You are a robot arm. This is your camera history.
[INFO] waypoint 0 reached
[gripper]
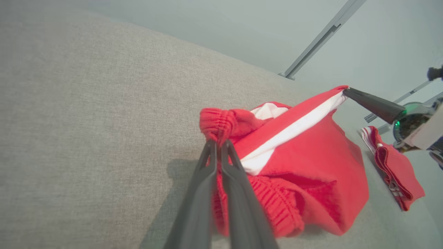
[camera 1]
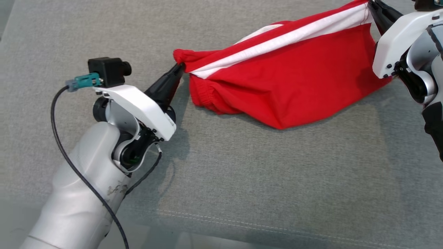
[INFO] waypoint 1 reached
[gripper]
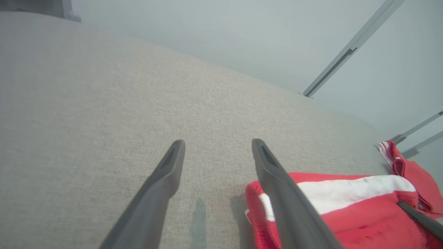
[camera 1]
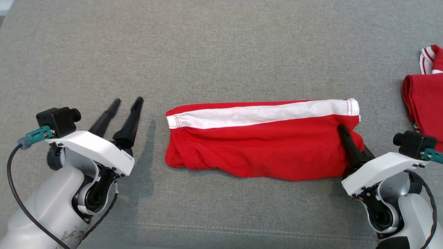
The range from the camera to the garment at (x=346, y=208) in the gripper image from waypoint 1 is 21 cm.
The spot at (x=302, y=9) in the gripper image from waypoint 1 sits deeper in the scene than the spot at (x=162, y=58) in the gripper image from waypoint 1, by 29 cm.
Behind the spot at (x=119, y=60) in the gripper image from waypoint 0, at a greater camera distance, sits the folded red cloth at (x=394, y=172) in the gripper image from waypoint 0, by 13 cm.
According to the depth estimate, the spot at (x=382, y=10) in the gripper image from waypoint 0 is 63 cm from the camera.
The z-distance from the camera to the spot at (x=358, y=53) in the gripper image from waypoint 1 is 73 cm.
